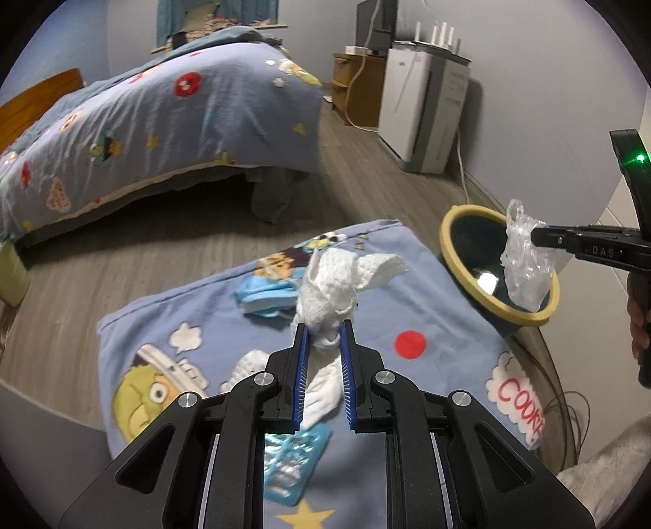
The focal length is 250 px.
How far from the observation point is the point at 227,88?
47.7cm

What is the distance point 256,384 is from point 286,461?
7.26 inches

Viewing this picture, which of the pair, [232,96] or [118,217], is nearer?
[232,96]

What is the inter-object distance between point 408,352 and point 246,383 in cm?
24.1

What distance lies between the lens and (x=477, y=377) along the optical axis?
0.24m

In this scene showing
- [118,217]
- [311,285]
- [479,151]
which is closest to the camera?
[311,285]

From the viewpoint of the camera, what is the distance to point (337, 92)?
1.44 meters

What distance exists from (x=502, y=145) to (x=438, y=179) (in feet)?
1.21

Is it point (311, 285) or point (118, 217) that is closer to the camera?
point (311, 285)

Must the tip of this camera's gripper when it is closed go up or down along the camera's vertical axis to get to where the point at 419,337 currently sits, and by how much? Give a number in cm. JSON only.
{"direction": "down", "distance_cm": 4.8}

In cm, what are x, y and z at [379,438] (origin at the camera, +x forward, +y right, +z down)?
(20.8, 5.5, 17.3)

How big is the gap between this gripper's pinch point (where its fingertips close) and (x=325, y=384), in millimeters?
133

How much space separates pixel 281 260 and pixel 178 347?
0.18 m

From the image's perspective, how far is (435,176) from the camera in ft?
3.44

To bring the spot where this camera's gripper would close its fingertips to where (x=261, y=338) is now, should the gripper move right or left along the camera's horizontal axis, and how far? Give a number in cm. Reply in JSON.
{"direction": "left", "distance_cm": 7.5}

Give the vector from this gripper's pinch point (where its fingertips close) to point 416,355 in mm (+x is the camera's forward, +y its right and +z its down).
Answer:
(137, 106, 66)

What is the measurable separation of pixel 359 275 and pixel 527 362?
66.7cm

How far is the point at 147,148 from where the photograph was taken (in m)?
0.51

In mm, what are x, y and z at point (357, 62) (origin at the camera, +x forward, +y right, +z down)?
(1104, 183, -1224)

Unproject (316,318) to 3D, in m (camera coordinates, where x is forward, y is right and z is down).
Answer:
(0.124, -0.005, 0.025)

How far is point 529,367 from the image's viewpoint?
0.47 m

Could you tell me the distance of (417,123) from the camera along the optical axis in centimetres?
86.5

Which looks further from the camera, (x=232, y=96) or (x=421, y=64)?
(x=421, y=64)

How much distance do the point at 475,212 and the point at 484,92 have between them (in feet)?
2.57

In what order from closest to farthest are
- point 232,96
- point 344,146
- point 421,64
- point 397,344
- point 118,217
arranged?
point 397,344 < point 232,96 < point 421,64 < point 118,217 < point 344,146

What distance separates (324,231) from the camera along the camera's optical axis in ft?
2.44

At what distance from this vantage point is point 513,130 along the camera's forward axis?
0.63 m
